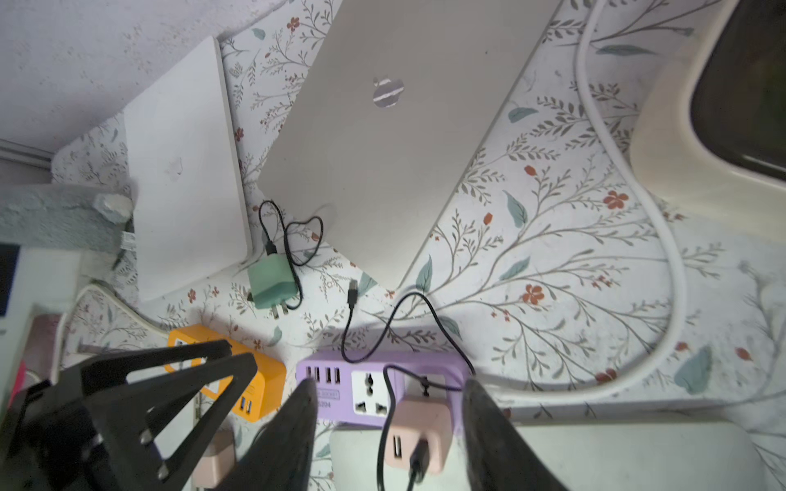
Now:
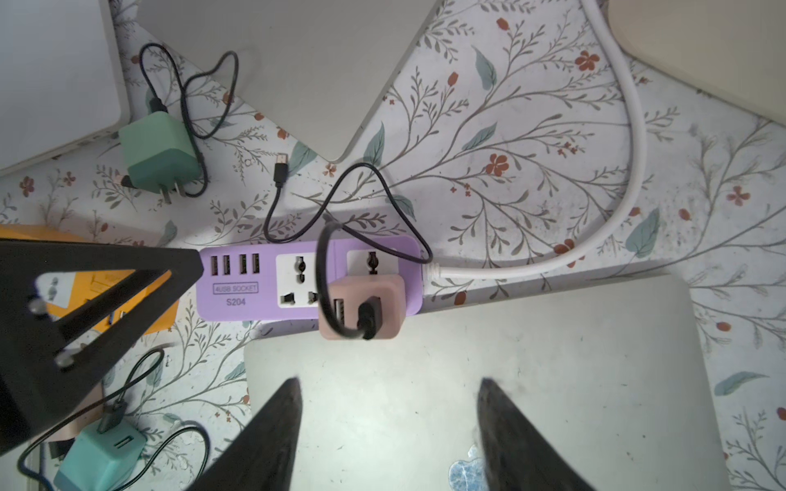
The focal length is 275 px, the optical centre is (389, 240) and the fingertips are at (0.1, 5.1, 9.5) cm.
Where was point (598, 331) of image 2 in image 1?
[647, 472]
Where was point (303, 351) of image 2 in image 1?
[372, 447]
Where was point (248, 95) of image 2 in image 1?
[329, 238]
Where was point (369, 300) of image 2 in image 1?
[419, 444]
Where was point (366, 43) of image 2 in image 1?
[414, 196]
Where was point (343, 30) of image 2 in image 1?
[396, 186]
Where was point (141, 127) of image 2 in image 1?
[260, 266]
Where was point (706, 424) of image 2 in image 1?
out of view
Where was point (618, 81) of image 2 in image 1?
[650, 218]
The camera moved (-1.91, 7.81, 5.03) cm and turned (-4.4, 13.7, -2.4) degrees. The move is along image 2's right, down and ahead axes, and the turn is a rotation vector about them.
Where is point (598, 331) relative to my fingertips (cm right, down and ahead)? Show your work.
Same point in image 1: (647, 472)
Lens distortion: small, but non-square pixels can throw off triangulation
Depth ≈ 17.6 cm
Right of the camera ≈ 13.4 cm
Down from the camera ≈ 5.4 cm
From the fingertips = (right, down, depth) - fingertips = (13.4, 5.4, 17.6) - (0.1, 5.1, 9.5) = (13.3, 0.3, 8.1) cm
Would closing now pinch that exact spot? no
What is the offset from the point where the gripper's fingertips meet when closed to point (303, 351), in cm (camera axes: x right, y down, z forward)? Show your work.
Same point in image 1: (372, 447)
Lens distortion: small, but non-square pixels can throw off triangulation
Depth ≈ 20.3 cm
Right of the camera ≈ -6.3 cm
Down from the camera ≈ 7.6 cm
From the fingertips = (right, down, depth) - fingertips = (-6.3, 7.6, 20.3) - (0.1, 5.1, 9.5) = (-6.4, 2.5, 10.8) cm
Would closing now pinch that exact spot? no
